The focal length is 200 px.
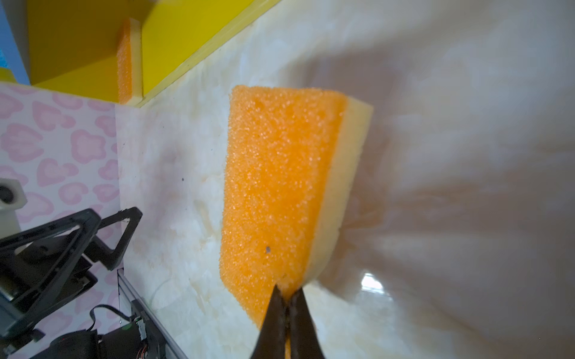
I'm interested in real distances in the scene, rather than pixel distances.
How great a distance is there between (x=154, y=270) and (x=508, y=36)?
0.486 meters

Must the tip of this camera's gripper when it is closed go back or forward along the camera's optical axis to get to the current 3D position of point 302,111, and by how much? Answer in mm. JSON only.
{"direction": "back", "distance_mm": 21}

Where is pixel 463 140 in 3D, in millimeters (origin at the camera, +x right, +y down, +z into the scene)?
(71, -15, 80)

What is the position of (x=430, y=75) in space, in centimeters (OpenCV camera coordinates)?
(6.2, -4.2, 8.6)

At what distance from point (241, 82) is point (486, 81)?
0.516ft

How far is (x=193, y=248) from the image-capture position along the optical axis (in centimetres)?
25.4

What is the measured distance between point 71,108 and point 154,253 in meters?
0.518

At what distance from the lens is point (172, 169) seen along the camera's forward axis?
0.953 ft

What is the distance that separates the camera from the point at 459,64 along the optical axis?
0.080 m

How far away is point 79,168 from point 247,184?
738 mm

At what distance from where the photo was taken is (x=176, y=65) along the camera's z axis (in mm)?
238

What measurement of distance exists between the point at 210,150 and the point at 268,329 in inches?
7.23

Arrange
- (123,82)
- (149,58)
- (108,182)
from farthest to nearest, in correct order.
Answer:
(108,182)
(123,82)
(149,58)

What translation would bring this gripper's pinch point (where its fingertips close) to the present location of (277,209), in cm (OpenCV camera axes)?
(-0.3, -3.9, -0.9)

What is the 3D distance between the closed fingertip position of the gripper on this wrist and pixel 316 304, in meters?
0.049

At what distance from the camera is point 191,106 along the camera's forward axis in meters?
0.240

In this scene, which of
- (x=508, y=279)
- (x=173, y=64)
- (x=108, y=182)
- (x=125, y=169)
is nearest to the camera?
(x=508, y=279)

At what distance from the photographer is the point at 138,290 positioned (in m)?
0.458

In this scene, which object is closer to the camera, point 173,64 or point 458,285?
point 458,285

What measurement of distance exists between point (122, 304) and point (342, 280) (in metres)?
0.751

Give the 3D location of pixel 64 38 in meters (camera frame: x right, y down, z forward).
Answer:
(-0.341, -0.206, 0.310)

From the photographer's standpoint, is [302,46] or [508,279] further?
[302,46]

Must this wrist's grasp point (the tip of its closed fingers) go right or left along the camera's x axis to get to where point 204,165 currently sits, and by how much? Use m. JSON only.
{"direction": "left", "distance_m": 0.089}

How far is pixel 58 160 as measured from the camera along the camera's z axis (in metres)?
0.540

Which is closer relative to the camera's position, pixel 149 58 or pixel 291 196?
pixel 291 196

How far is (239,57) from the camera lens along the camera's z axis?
17.5cm

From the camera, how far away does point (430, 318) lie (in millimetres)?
90
